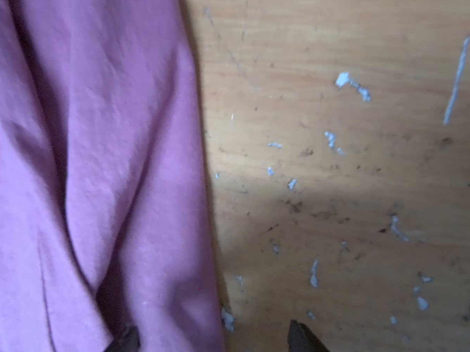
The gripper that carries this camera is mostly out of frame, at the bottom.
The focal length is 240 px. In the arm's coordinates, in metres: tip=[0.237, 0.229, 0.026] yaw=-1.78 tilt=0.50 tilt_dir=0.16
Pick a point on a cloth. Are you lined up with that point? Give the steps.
Cloth: pixel (41, 93)
Going straight down, the gripper lands at: (212, 321)
Gap right in the image ≈ -0.084 m
Gap up in the image ≈ 0.100 m
Image right, in the arm's axes = (cos(yaw), sin(yaw)) = (cos(-1.78), sin(-1.78)) = (-0.208, -0.978)
Image up, in the arm's axes = (-sin(yaw), cos(yaw)) = (0.978, -0.208)
Move = gap right × image right + gap up × image up = -0.084 × (-0.208, -0.978) + 0.100 × (0.978, -0.208) = (0.115, 0.061) m
Target = tip + move = (0.237, 0.229) + (0.115, 0.061) = (0.352, 0.290) m
Distance to move = √(0.115² + 0.061²) = 0.130 m
Lined up (within 0.02 m)? 0.130 ≥ 0.02, so no
